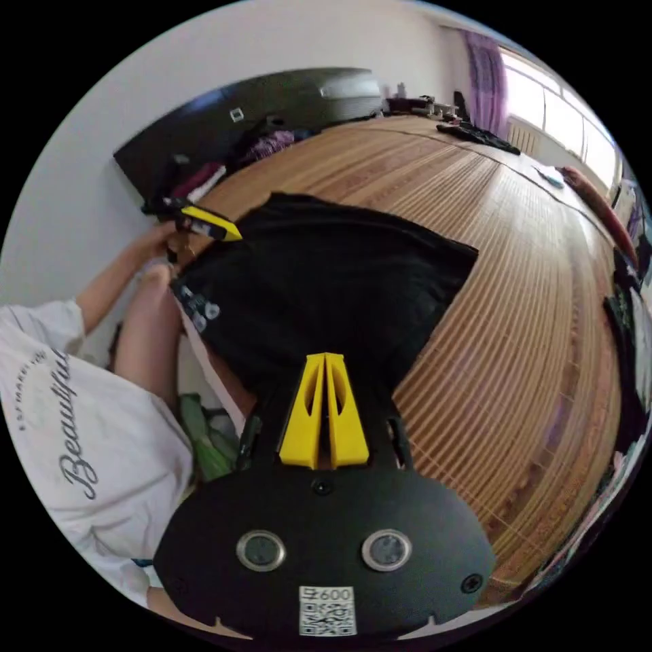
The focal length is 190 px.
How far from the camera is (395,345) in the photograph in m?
0.221

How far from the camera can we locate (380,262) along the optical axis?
0.274m

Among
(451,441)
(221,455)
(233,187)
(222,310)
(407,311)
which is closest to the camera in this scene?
(451,441)

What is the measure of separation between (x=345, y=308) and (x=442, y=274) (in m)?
0.162

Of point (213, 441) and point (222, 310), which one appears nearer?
point (222, 310)

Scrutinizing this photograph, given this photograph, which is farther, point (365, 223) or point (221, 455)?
point (221, 455)

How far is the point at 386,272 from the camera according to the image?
10.34 inches

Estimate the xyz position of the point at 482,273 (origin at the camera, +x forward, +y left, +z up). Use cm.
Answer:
(24.3, -26.0, 10.1)

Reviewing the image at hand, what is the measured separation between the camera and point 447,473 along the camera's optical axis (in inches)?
6.07

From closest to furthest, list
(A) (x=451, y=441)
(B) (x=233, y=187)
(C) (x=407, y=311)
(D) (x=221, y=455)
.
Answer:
(A) (x=451, y=441), (C) (x=407, y=311), (D) (x=221, y=455), (B) (x=233, y=187)

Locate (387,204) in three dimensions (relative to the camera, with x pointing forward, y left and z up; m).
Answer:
(0.357, -0.140, 0.290)

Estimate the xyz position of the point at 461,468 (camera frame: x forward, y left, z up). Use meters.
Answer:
(0.151, -0.155, -0.152)

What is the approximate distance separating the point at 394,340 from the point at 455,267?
170 mm

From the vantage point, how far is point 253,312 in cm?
28.7

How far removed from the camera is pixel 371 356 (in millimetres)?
223

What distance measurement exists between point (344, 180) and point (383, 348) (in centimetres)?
50.6

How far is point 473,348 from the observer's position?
20.4 centimetres

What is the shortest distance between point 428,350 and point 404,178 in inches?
19.45

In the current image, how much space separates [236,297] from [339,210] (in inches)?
10.61

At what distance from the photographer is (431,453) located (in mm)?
170

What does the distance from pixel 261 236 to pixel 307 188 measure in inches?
9.75

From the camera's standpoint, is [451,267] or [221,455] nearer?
[451,267]

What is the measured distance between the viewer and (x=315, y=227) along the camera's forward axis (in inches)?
13.28
